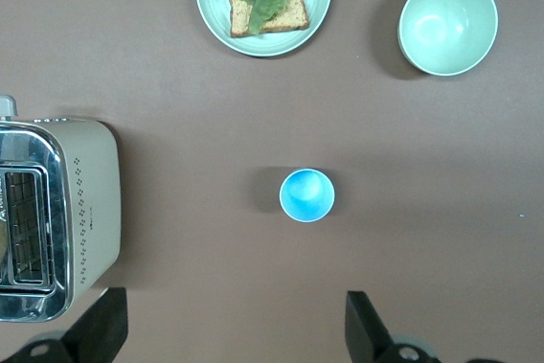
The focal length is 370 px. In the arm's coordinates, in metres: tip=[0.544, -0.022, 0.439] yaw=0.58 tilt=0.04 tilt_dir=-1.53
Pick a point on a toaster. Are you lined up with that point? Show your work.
Toaster: at (50, 170)
Where the gripper would land: (260, 174)
Gap right in the image ≈ -0.241 m
Gap up in the image ≈ 0.032 m
Image right, in the arm's axes = (cos(yaw), sin(yaw)) = (cos(0.58), sin(0.58)) = (0.836, 0.548)
Image up, in the arm's axes = (-sin(yaw), cos(yaw)) = (-0.548, 0.836)
Move = gap right * image right + gap up * image up = -0.241 * (0.836, 0.548) + 0.032 * (-0.548, 0.836) = (-0.219, -0.105) m
Goal = tip + move = (0.544, -0.022) + (-0.219, -0.105) = (0.325, -0.127) m
Distance to move = sqrt((-0.219)^2 + (-0.105)^2) = 0.243 m
Lined up (within 0.02 m)? 0.243 >= 0.02, so no
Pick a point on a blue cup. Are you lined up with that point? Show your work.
Blue cup: at (307, 191)
Where the gripper would land: (260, 174)
Gap right in the image ≈ 0.076 m
Gap up in the image ≈ -0.027 m
Image right, in the arm's axes = (cos(yaw), sin(yaw)) = (cos(0.58), sin(0.58)) = (0.836, 0.548)
Image up, in the arm's axes = (-sin(yaw), cos(yaw)) = (-0.548, 0.836)
Move = gap right * image right + gap up * image up = 0.076 * (0.836, 0.548) + (-0.027) * (-0.548, 0.836) = (0.078, 0.019) m
Goal = tip + move = (0.544, -0.022) + (0.078, 0.019) = (0.622, -0.003) m
Distance to move = sqrt(0.078^2 + 0.019^2) = 0.080 m
Lined up (within 0.02 m)? 0.080 >= 0.02, so no
